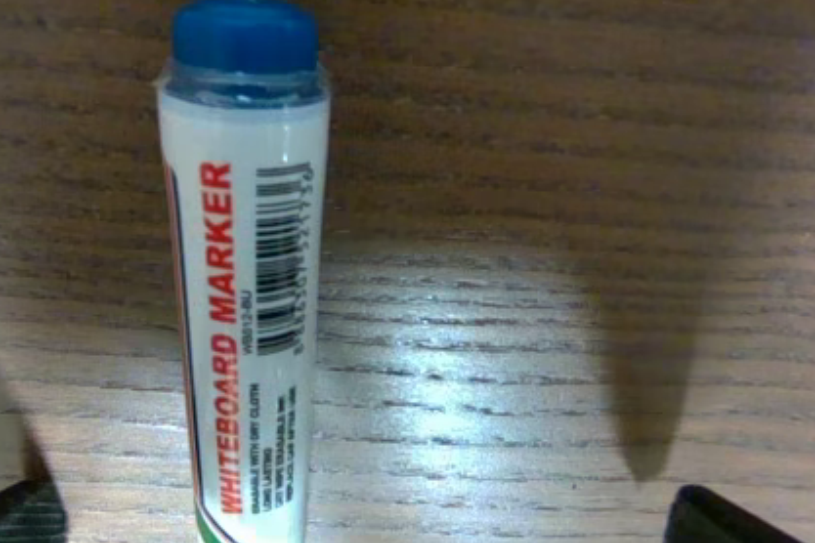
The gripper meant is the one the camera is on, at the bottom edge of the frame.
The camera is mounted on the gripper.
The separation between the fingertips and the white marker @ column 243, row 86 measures 2.6 inches.
